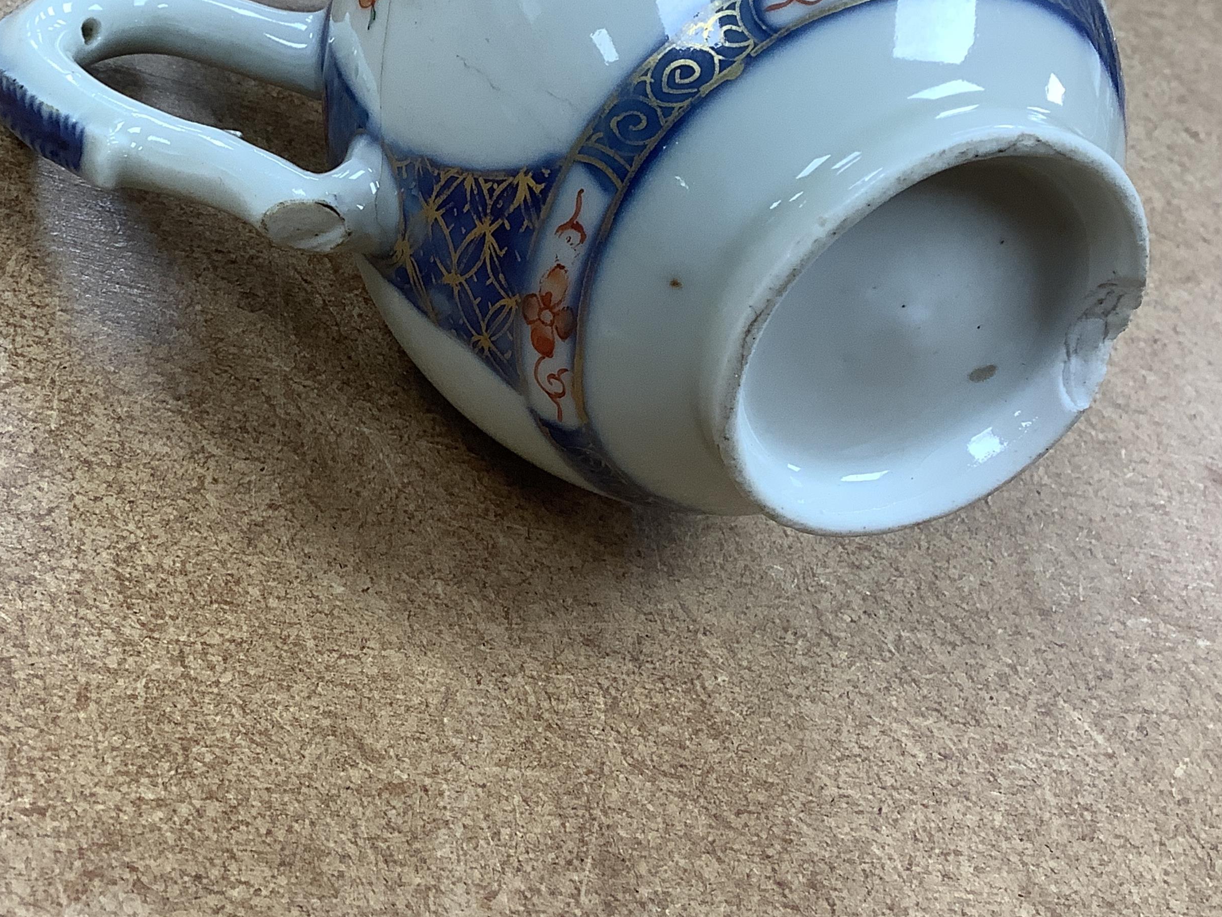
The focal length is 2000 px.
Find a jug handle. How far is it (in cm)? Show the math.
Pixel: (168, 140)
Edges: (3, 20), (396, 210)
Size in the image = sqrt((396 - 3)^2 + (210 - 20)^2) = 437 px
True size ≈ 5.4 cm
Depth = focal length * true size / size in the image = 2000 * 5.4 / 437 = 24.7 cm
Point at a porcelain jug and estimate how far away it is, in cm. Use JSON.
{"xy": [665, 115], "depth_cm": 20.8}
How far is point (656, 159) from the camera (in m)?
0.207
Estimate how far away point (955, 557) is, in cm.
27.3
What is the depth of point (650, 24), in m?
0.211
